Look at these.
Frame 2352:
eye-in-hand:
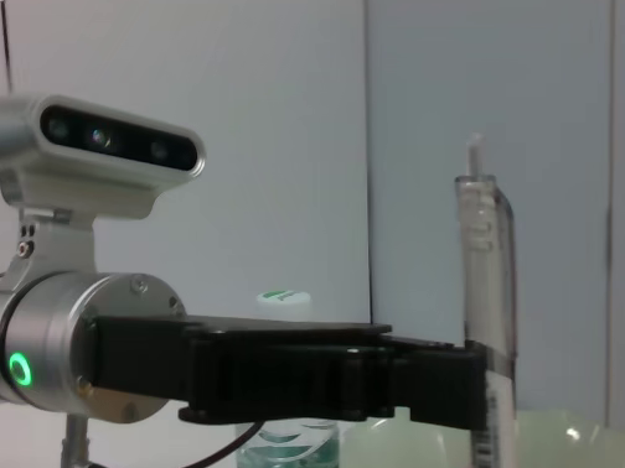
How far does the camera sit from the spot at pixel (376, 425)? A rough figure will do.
21 in
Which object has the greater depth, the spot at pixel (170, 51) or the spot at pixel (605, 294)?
the spot at pixel (170, 51)
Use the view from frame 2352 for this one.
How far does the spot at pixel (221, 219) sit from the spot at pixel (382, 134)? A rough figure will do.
8 in
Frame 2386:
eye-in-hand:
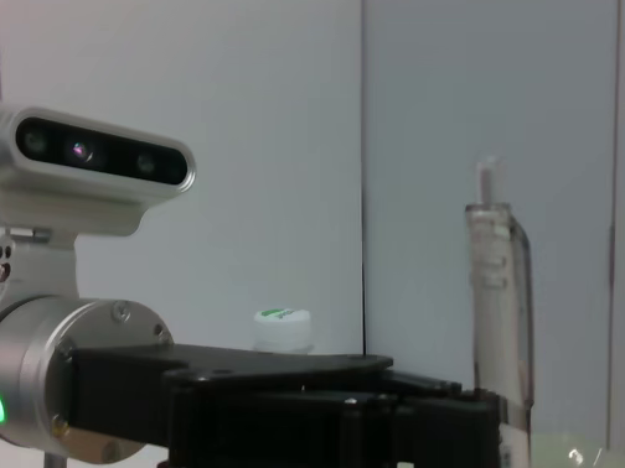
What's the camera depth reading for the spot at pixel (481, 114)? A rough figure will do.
27 in
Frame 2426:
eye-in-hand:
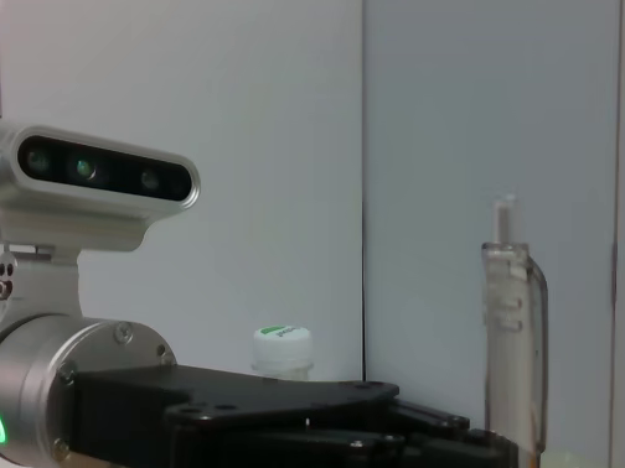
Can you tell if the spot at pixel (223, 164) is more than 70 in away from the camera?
no
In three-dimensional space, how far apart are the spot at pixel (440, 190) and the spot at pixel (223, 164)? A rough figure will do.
9 in
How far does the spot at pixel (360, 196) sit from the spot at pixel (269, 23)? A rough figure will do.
9 in
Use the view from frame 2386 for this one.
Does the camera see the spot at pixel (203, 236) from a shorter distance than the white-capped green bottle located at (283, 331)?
no
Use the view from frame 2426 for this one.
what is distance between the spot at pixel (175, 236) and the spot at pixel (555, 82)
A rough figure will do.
16 in
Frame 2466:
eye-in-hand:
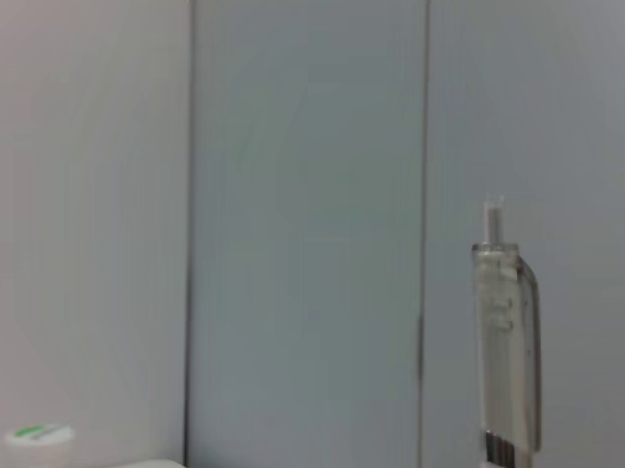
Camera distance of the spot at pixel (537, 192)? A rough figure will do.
19 in
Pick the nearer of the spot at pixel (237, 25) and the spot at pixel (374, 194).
the spot at pixel (374, 194)
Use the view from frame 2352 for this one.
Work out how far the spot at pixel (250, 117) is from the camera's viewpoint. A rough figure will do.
33 in
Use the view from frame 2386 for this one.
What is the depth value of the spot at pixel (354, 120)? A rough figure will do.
35 in
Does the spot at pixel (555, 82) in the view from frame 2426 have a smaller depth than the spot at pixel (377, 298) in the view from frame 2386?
yes
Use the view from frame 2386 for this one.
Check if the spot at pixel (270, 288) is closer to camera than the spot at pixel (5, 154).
no
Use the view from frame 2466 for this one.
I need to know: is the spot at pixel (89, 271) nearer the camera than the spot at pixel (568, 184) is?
no
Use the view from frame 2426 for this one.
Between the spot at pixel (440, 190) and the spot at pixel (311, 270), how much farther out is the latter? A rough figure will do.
5 in
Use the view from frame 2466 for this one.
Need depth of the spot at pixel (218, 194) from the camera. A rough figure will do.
32 in
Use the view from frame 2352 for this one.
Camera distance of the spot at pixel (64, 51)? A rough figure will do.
29 in
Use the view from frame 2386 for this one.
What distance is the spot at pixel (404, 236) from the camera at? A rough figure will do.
33 in
